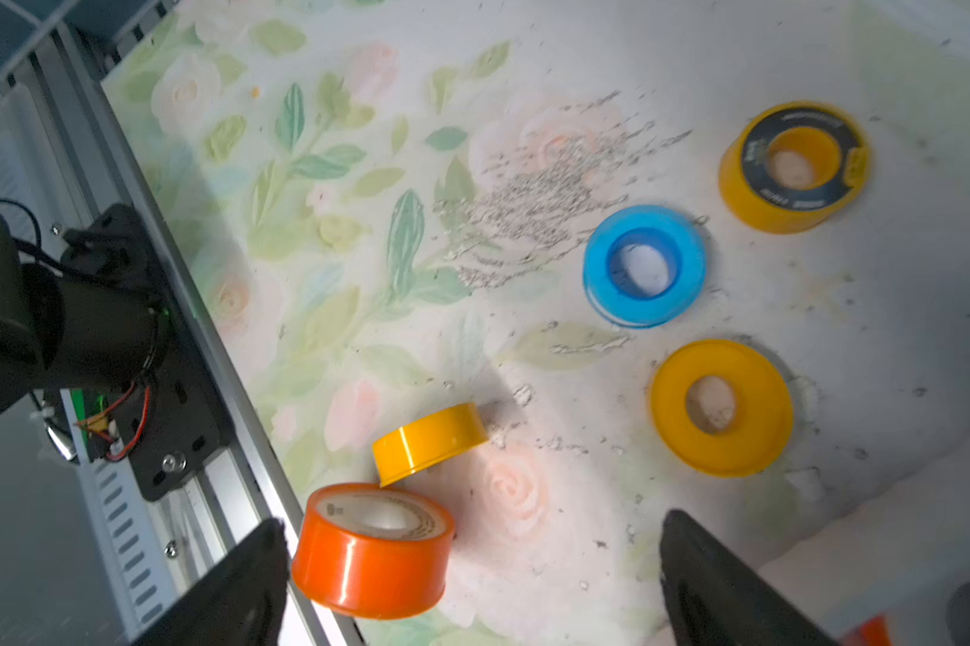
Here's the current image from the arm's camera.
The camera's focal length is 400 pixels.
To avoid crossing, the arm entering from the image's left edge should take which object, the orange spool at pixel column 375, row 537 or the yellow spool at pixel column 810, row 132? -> the orange spool
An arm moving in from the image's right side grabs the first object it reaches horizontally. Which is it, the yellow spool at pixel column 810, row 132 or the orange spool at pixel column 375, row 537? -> the yellow spool
